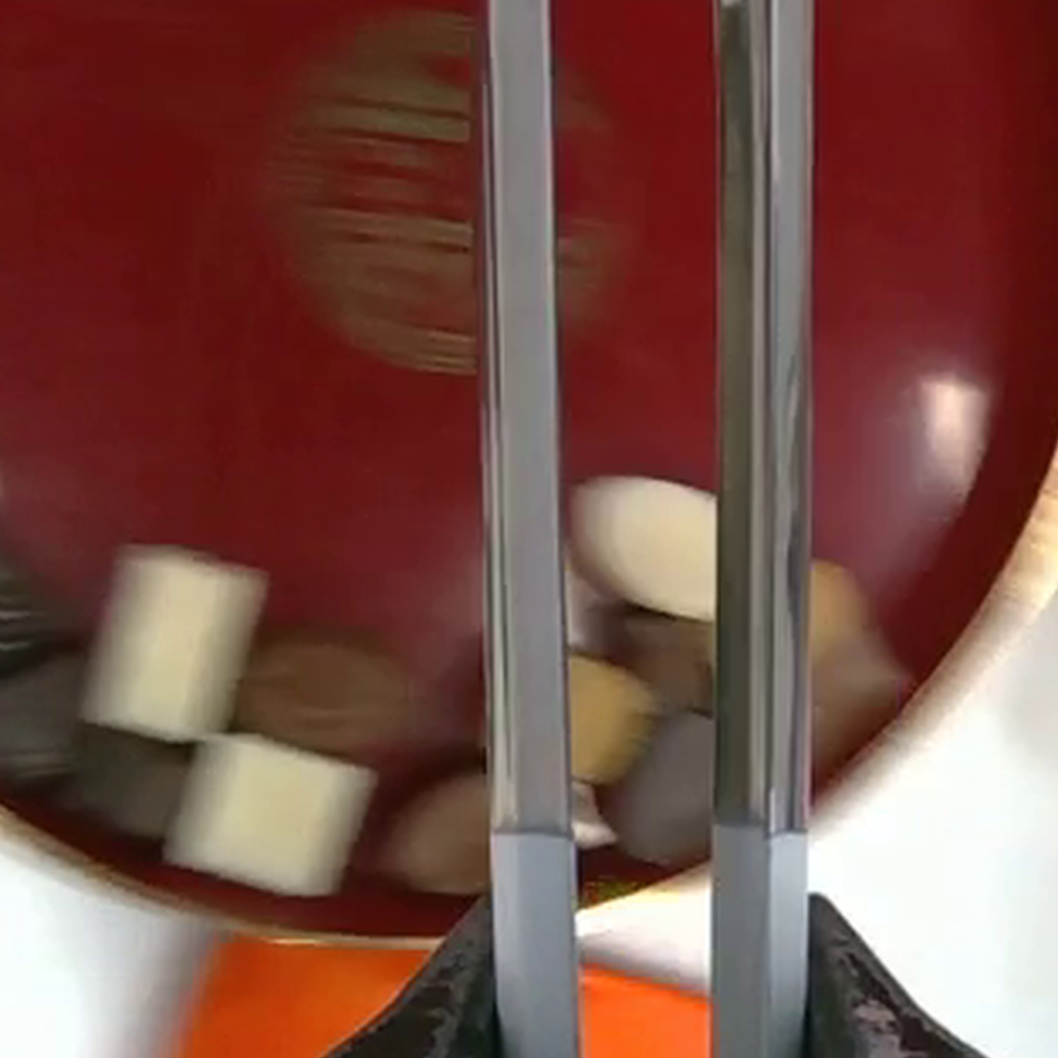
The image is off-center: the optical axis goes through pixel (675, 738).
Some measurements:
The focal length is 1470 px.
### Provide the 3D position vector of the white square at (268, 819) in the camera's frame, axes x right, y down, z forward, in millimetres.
(-80, 16, 286)

